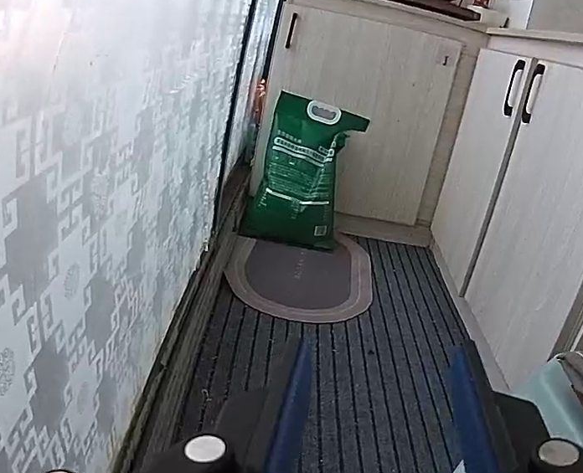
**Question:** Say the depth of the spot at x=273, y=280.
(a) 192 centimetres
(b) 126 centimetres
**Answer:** (b)

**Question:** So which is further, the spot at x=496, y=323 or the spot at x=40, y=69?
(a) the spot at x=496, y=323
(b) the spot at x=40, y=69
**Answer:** (a)

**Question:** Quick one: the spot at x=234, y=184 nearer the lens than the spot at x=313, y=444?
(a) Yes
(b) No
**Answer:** (b)

